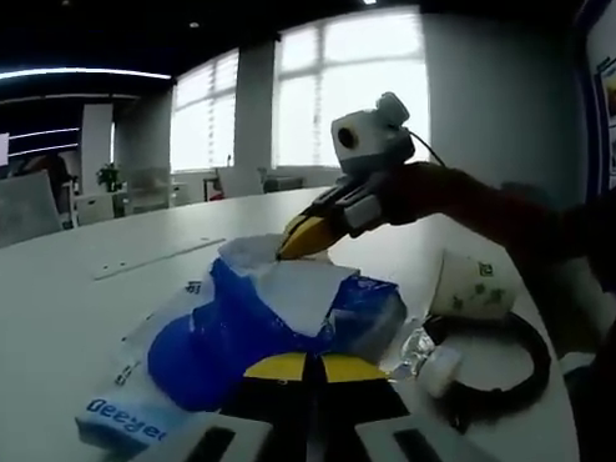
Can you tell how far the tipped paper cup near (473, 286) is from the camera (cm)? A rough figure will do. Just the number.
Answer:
20
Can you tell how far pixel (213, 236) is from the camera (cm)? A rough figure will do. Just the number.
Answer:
59
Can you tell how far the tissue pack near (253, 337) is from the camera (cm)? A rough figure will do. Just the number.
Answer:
13
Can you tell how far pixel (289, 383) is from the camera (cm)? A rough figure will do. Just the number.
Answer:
8
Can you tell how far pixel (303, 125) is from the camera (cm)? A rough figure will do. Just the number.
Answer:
282
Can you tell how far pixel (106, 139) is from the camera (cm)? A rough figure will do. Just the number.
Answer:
446
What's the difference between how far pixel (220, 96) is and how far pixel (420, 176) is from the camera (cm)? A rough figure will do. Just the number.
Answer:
323
